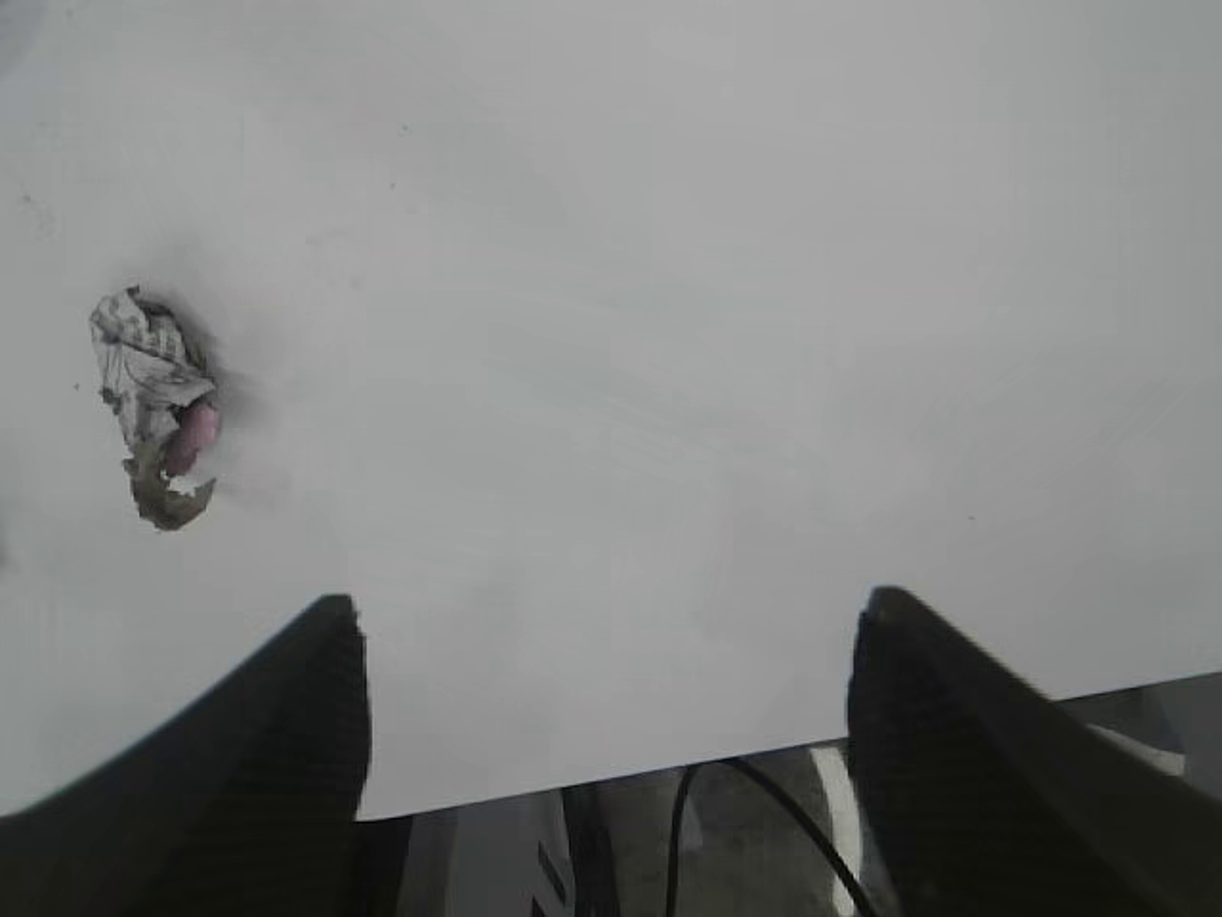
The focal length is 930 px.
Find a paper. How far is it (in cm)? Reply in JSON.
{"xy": [159, 390], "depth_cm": 27.3}
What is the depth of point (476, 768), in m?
0.322
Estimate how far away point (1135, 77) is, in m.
0.293
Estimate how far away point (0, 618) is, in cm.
29.8
